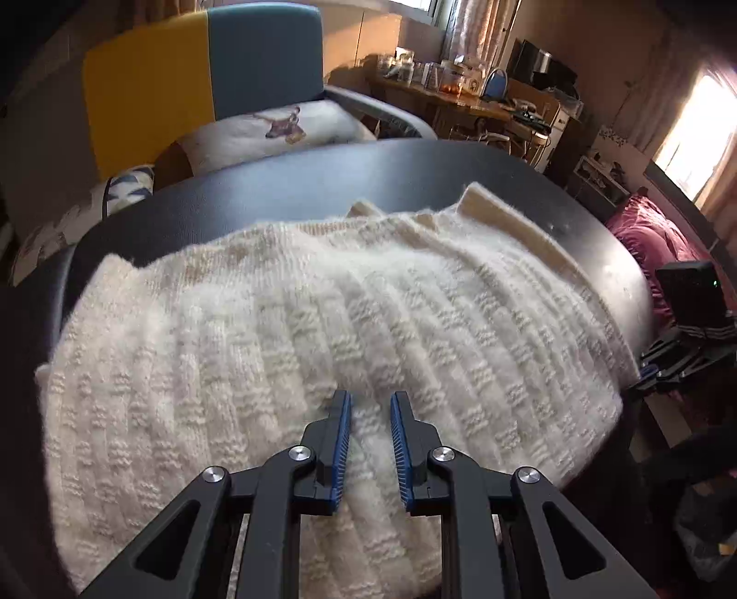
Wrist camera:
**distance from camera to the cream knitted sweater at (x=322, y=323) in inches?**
5.8 inches from the camera.

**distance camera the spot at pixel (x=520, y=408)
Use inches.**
About 5.4 inches.

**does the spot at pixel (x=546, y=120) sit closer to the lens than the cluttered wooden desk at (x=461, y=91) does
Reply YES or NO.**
NO

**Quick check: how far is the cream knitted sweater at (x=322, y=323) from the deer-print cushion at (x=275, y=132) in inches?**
Roughly 25.8 inches.

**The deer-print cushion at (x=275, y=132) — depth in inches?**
22.0 inches or so.

